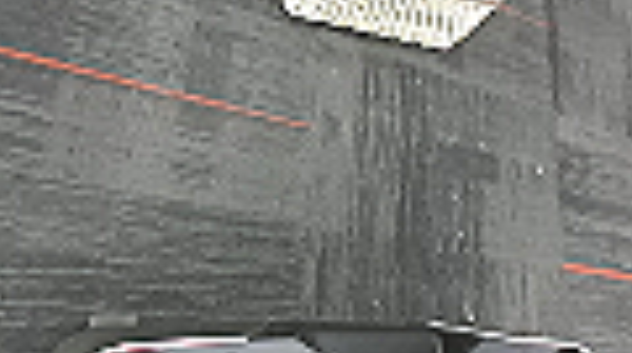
Estimate the camera's range to the point at (x=160, y=297). Report lengths in centimetres. Return JSON.
Answer:
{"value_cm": 68.3}
Camera-wise, the point at (x=339, y=108) or the point at (x=92, y=123), which is closer? Return JSON.
Answer:
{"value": "point at (x=92, y=123)"}
Give me the depth of the point at (x=360, y=139). Report lengths in centimetres. Return JSON.
Answer:
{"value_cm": 89.4}
Tell me: the point at (x=450, y=223) or the point at (x=624, y=155), which is nearer the camera? Return JSON.
Answer:
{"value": "point at (x=450, y=223)"}
the depth at the point at (x=576, y=308), in centimetres? Return JSON.
Answer:
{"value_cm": 99.7}
